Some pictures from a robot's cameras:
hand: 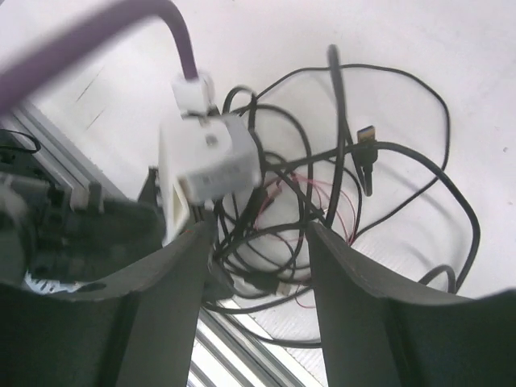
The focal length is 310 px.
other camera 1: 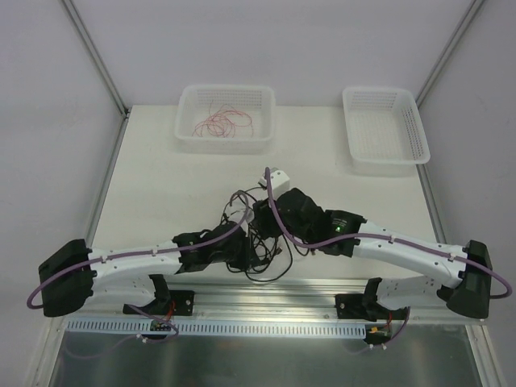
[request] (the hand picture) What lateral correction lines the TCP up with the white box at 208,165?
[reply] In the left-right direction, the white box at 208,165 is displaced from the claw by 0.024m left.
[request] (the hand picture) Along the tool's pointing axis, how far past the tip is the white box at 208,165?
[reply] Ignoring sideways offset, the white box at 208,165 is ahead of the fingertips along the approach axis by 0.028m.
